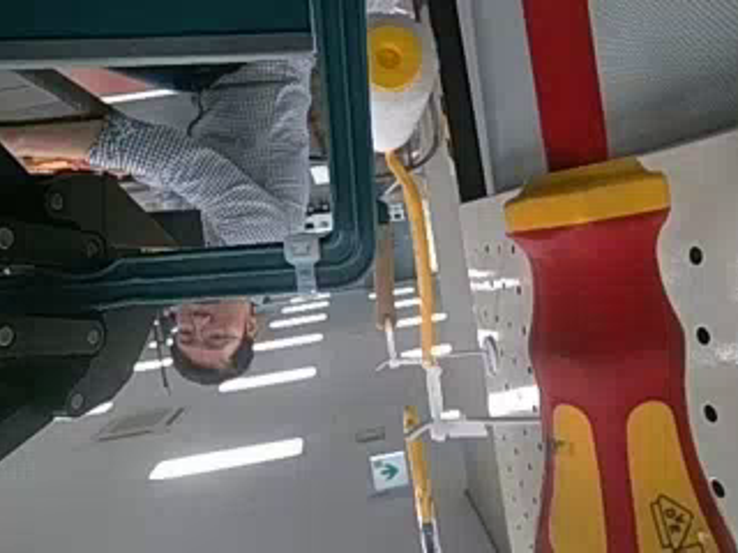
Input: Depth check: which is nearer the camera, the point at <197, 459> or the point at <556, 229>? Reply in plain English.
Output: That would be the point at <556, 229>.
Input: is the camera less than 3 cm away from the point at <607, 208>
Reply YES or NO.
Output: NO
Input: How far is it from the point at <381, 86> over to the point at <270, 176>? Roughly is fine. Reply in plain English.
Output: Looks like 98 cm.
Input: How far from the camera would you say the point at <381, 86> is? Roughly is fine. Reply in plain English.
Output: Somewhere near 20 cm.
